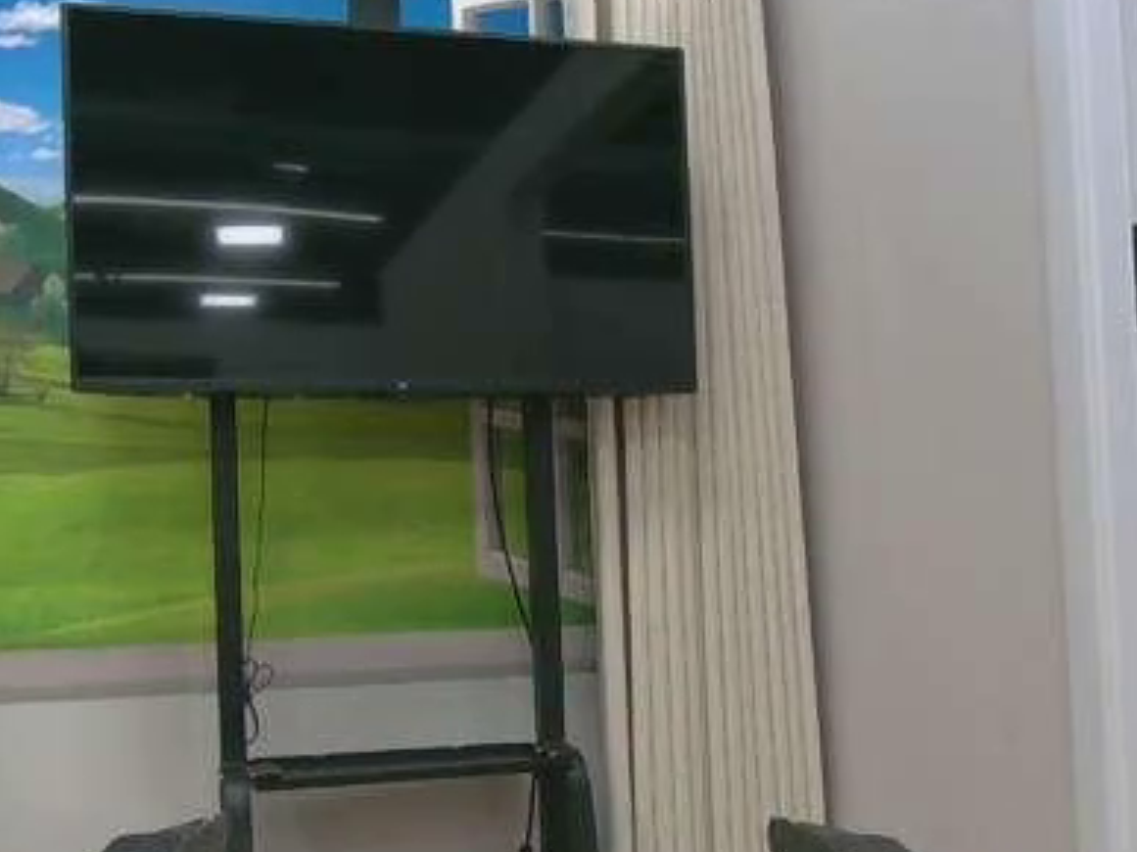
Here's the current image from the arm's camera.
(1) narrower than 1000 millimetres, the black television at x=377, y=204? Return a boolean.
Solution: true
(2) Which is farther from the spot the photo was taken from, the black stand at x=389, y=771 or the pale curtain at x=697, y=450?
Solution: the pale curtain
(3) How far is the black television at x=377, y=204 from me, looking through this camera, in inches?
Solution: 68 inches
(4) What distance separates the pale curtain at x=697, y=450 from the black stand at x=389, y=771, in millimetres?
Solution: 748 millimetres
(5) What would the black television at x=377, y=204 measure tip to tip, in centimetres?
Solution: 95 centimetres
